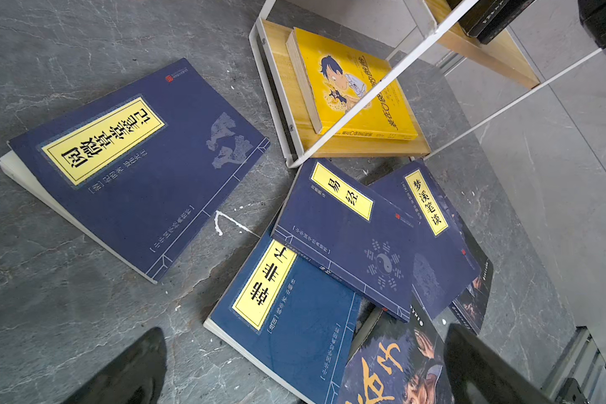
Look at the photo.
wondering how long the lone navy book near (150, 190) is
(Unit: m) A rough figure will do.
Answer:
0.19
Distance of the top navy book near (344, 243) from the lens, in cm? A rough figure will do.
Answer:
32
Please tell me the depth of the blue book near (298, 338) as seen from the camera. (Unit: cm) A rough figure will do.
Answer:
25
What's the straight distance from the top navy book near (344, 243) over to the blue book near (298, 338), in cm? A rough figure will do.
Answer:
11
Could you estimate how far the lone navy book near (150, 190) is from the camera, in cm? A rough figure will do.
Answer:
24
